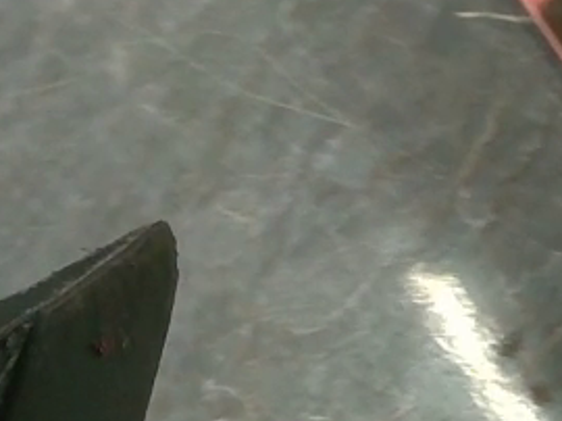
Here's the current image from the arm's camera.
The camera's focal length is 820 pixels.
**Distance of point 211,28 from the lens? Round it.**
~17 in

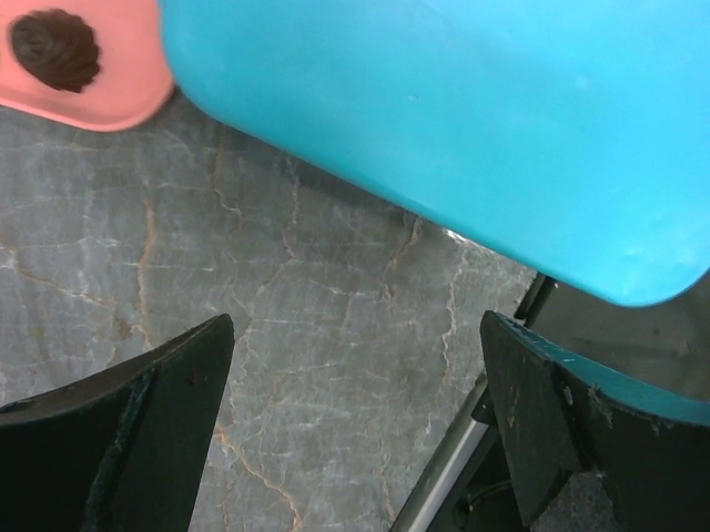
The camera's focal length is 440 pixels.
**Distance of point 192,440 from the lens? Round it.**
~4 in

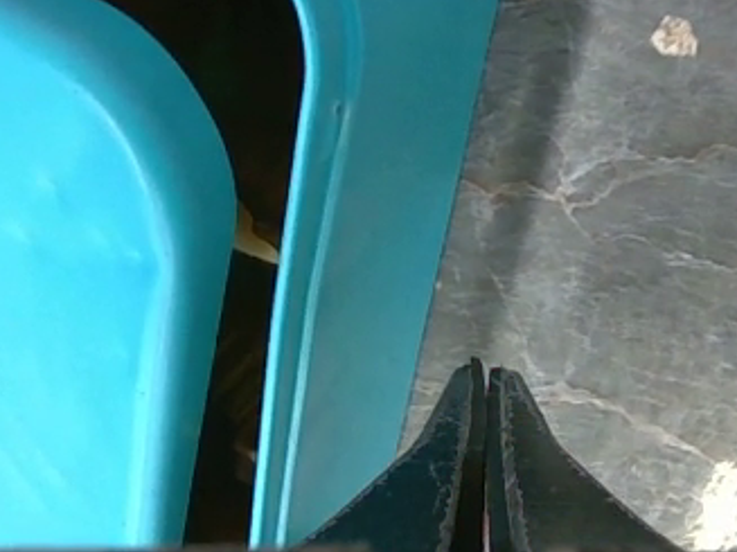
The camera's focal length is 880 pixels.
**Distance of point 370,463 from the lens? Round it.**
~7 in

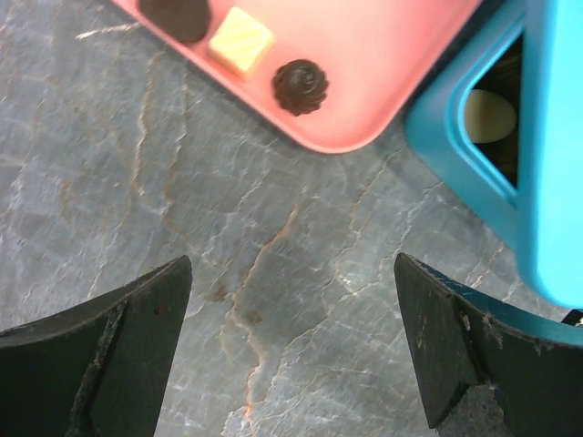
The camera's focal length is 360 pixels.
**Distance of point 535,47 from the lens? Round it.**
~5 in

